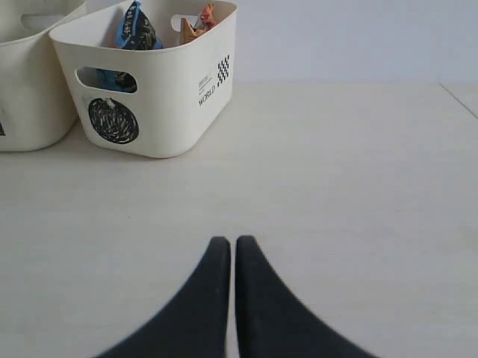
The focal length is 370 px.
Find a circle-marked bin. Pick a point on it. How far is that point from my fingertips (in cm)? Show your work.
Where the fingertips would meet: pixel (236, 261), depth ≈ 12.0 cm
Circle-marked bin: pixel (158, 121), depth ≈ 42.9 cm
Ahead = object depth - fingertip depth = 42.9 - 12.0 = 30.9 cm
Right of the fingertips ≈ -9.2 cm
Down from the fingertips ≈ -8.1 cm
Total distance = sqrt(ahead^2 + right^2 + down^2) = sqrt(30.9^2 + (-9.2)^2 + (-8.1)^2) = 33.2 cm
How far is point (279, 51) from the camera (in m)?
0.634
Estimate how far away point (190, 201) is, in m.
0.404
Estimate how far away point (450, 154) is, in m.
0.475
